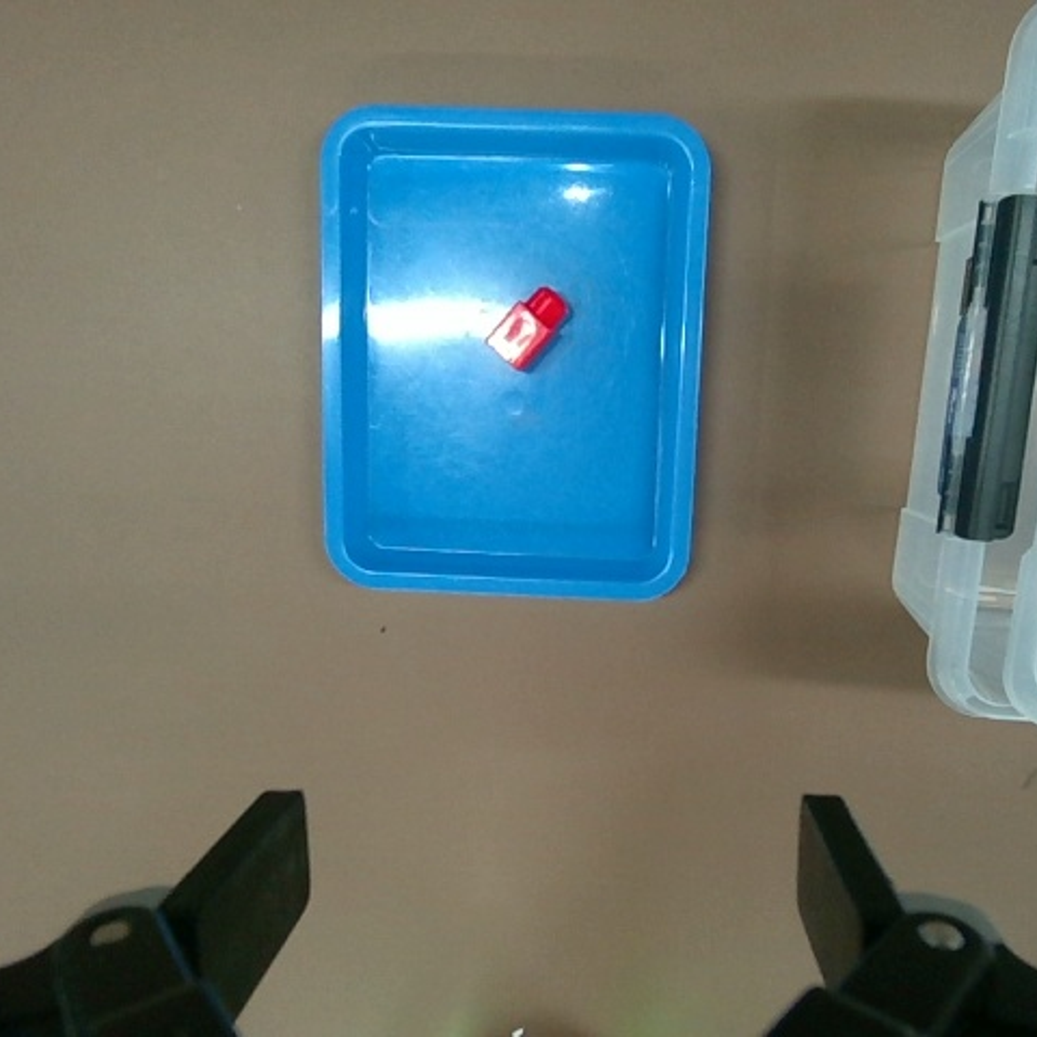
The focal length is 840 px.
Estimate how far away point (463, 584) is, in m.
0.61
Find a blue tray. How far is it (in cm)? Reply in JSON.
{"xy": [344, 348], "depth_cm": 59.1}
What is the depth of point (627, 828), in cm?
66.4
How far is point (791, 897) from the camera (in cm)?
67.2
